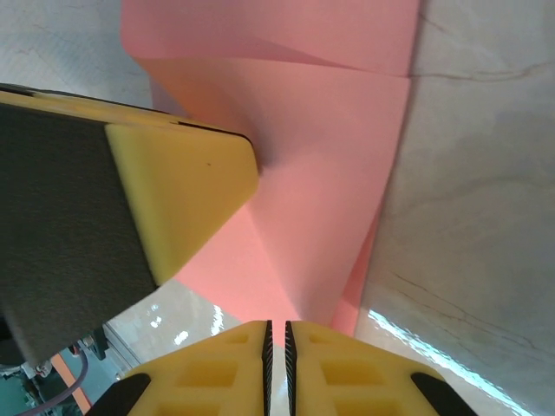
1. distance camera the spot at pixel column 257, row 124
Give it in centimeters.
The depth is 9.9 cm.
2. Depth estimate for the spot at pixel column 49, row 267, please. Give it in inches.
2.5 in, roughly.
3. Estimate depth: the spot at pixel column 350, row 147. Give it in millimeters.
Depth: 82 mm.
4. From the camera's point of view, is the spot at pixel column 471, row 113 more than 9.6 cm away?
nope
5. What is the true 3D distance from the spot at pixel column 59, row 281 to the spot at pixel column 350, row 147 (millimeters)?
approx 68 mm
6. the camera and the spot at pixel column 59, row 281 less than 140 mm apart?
yep
